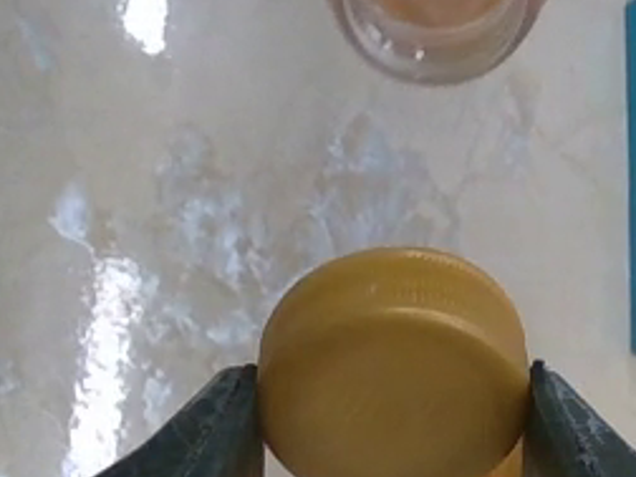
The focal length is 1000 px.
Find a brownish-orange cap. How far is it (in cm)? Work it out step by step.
Position in the image: (392, 352)
Opposite edges: (261, 377), (526, 377)
Span in pixels = 526 - 261 = 265 px
Real span ≈ 3.7 cm
Depth = focal length * real span / span in pixels = 1000 * 3.7 / 265 = 14.0 cm
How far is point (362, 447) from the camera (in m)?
0.142
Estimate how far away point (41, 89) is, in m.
0.398
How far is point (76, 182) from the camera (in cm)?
40.3
